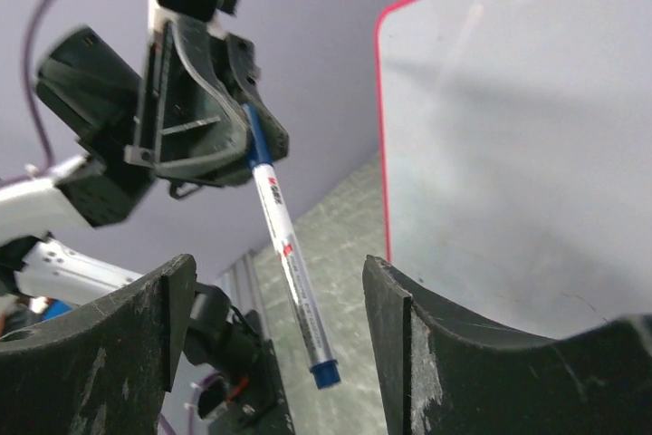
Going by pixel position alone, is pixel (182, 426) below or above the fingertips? below
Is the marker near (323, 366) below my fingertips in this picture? yes
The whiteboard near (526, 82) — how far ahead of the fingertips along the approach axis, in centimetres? 17.3
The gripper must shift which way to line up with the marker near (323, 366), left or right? right
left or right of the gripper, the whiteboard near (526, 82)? right
